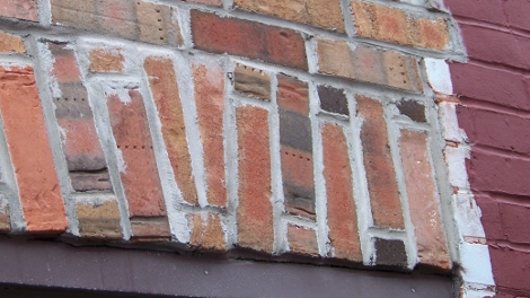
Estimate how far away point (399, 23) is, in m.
2.62
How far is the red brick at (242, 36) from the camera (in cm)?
252.3
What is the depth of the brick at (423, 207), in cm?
259.8
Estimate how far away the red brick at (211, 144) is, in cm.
235.3
